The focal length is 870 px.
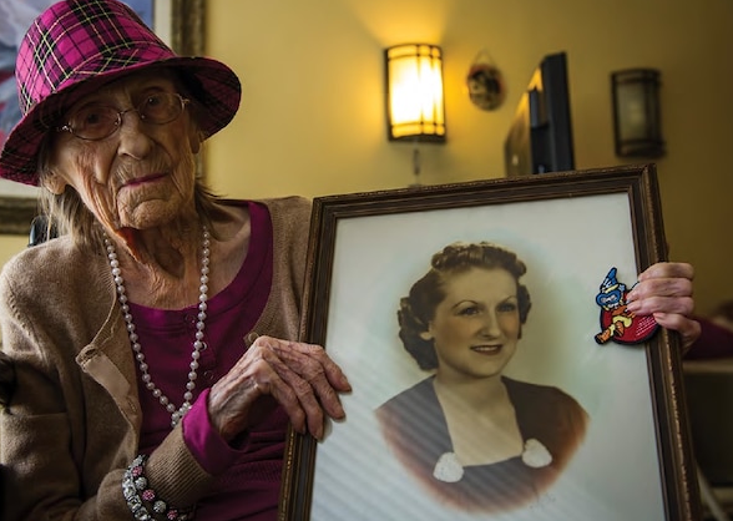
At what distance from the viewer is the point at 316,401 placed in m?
0.94

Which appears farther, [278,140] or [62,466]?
[278,140]

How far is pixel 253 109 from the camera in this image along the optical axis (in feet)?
10.2

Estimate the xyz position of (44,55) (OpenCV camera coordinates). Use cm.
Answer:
(-45, -28, 119)

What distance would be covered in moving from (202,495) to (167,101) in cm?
55

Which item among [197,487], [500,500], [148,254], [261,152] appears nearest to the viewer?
[500,500]

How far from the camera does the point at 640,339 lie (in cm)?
89

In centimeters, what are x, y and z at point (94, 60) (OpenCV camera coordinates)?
(-36, -27, 115)

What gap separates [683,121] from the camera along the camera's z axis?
370cm

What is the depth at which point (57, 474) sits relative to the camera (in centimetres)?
116

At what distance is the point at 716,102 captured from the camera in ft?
12.3

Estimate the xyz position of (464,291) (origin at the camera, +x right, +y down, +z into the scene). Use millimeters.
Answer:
(109, 34, 965)

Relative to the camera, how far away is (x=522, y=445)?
87 centimetres

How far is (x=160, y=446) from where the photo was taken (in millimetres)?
1057

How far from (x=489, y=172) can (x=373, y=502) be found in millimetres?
2577

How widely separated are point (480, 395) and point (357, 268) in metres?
0.22

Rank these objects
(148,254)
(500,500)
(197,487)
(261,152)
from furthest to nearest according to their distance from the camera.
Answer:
(261,152) > (148,254) > (197,487) > (500,500)

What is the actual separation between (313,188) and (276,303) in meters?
1.96

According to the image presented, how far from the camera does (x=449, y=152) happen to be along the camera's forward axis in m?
3.32

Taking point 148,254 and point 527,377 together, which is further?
point 148,254

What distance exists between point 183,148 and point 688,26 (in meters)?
3.07

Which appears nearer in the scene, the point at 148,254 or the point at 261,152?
the point at 148,254

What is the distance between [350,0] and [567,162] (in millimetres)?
1303
